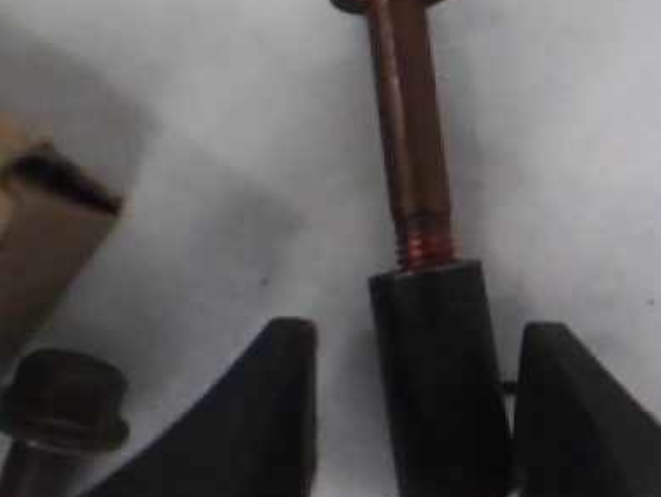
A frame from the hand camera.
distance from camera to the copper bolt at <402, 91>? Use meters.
The range from the camera to the copper bolt at <402, 91> is 0.126 metres.
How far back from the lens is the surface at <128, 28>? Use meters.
Relative to the camera, the surface at <128, 28> sits at a depth of 0.143 metres.
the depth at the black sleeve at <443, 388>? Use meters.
The depth at the black sleeve at <443, 388> is 0.123 metres.
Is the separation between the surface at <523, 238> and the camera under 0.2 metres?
Yes.
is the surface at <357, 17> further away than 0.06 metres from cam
Yes.
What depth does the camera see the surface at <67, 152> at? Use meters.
The z-distance from the camera to the surface at <67, 152> is 0.143 metres.
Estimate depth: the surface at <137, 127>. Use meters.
The depth of the surface at <137, 127> is 0.142 metres.
